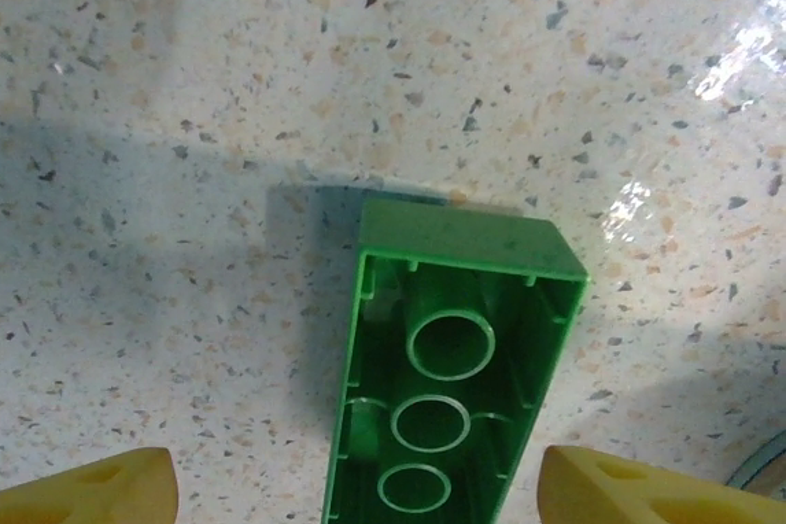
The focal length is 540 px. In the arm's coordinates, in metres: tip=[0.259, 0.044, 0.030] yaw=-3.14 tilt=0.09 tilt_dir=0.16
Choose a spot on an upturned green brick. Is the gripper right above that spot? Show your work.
Upturned green brick: at (450, 382)
Going straight down, the gripper lands at: (360, 437)
Offset right in the image ~ 0.015 m
Offset up in the image ~ 0.017 m
Image right, in the arm's axes = (cos(yaw), sin(yaw)) = (cos(-3.14), sin(-3.14)) = (-1.000, -0.002)
Image up, in the arm's axes = (-sin(yaw), cos(yaw)) = (0.002, -1.000)
Move = offset right * image right + offset up * image up = 0.015 * (-1.000, -0.002) + 0.017 * (0.002, -1.000) = (-0.015, -0.017) m
Goal = tip + move = (0.259, 0.044) + (-0.015, -0.017) = (0.244, 0.027) m
Length of the move = sqrt((-0.015)**2 + (-0.017)**2) = 0.023 m
Lined up (within 0.02 m)? 0.023 >= 0.02, so no
